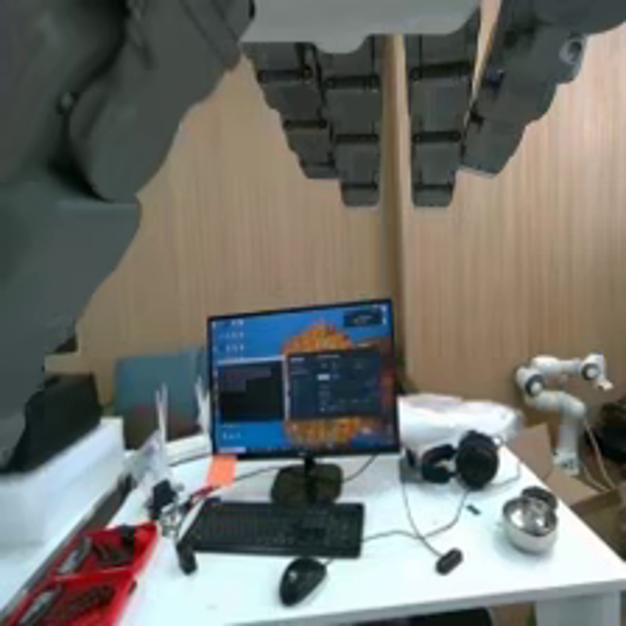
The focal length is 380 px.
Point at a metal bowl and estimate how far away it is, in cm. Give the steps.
Position in the image: (532, 518)
Edge pixels: (504, 525), (557, 525)
Apparent size = 557 - 504 = 53 px
Physical size ≈ 10.7 cm
Distance from the camera = focal length × physical size / apparent size = 380 × 10.7 / 53 = 76.7 cm
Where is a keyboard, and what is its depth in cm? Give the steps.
Position in the image: (275, 529)
Edge pixels: (192, 525), (362, 531)
Apparent size = √((362 - 192)² + (531 - 525)²) = 170 px
Physical size ≈ 43.7 cm
Distance from the camera = focal length × physical size / apparent size = 380 × 43.7 / 170 = 97.7 cm
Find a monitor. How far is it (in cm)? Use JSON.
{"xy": [300, 378], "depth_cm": 109.5}
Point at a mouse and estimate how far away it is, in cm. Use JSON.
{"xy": [303, 579], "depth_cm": 76.1}
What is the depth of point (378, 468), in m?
1.18
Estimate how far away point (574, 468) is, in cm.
242.0
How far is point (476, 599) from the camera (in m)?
0.72
